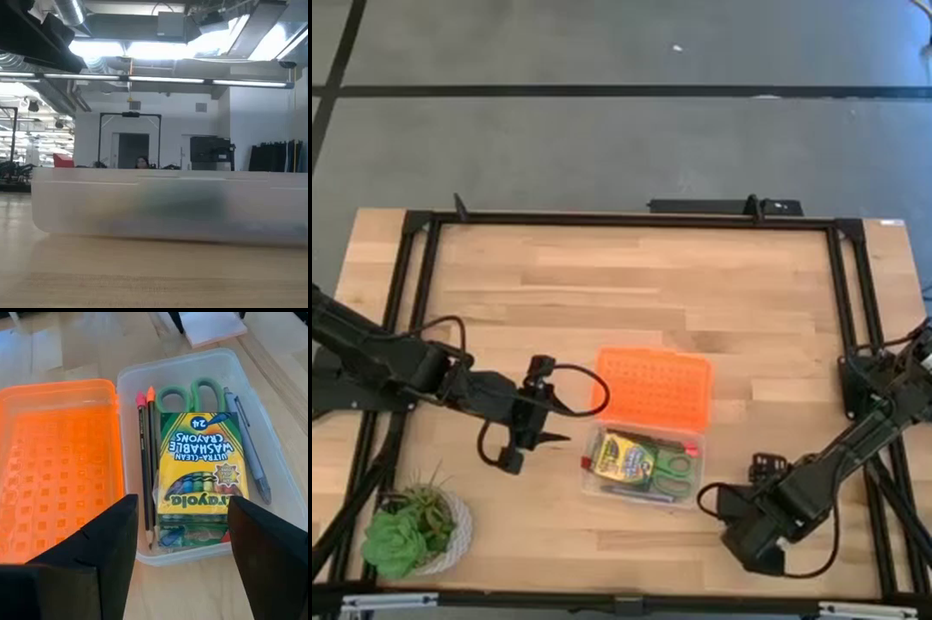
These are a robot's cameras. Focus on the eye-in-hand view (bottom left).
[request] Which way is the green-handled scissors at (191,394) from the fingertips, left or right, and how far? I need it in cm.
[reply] My estimate is 2.7 centimetres to the right.
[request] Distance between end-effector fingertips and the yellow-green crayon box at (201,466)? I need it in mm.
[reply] Around 135 millimetres, I'd say.
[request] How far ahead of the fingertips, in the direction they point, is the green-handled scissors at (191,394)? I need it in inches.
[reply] Roughly 9.6 inches.
